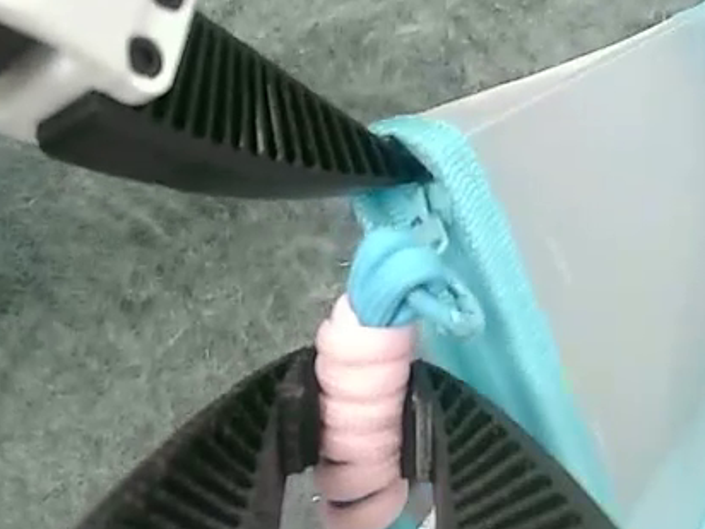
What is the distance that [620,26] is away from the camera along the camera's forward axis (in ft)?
1.019

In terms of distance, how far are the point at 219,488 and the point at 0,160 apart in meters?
0.206

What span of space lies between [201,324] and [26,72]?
173 millimetres

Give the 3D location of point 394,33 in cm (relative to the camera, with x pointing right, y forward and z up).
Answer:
(1.6, 30.0, 9.0)

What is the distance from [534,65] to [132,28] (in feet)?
0.728

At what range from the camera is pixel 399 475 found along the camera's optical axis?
130mm

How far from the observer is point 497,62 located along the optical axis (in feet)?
0.991

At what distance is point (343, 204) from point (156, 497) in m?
0.197

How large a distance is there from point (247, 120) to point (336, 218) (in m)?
0.158

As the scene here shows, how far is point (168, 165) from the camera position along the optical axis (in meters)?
0.123

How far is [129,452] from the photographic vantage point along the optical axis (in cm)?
26.7

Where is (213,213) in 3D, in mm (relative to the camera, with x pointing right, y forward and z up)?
(-49, 278, 18)

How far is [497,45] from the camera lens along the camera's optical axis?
0.304 meters

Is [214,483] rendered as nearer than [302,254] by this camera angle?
Yes

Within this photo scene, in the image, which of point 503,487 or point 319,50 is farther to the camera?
point 319,50

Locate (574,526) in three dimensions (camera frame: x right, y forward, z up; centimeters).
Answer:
(2.6, 9.2, -3.1)

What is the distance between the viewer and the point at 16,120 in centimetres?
11.4

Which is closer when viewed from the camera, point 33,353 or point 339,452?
point 339,452

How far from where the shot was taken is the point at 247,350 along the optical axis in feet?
0.905

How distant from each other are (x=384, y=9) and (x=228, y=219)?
104 millimetres

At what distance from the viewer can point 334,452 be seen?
0.417ft
